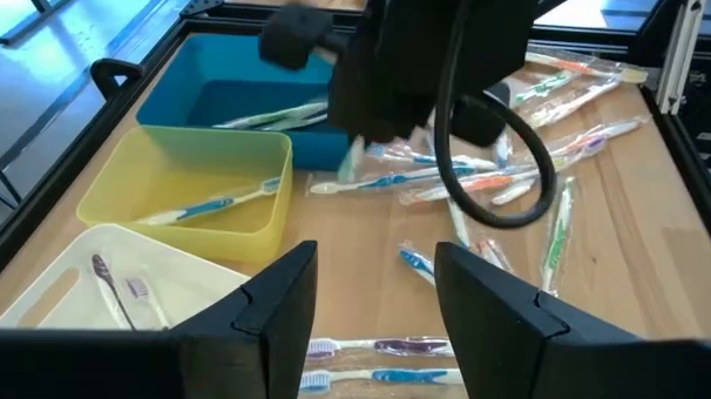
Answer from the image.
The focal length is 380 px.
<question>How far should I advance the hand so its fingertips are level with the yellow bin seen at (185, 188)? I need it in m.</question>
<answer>0.32 m in the pointing direction.</answer>
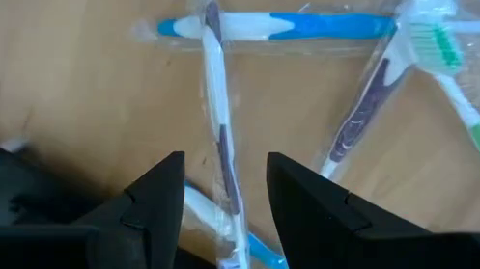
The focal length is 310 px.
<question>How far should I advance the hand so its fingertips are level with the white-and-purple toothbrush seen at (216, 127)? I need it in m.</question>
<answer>0.06 m in the pointing direction.</answer>
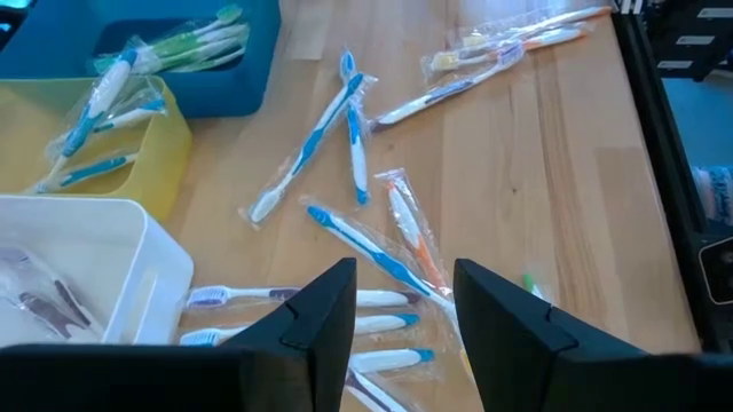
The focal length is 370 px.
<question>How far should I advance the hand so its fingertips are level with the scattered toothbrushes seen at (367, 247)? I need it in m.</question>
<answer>0.18 m in the pointing direction.</answer>
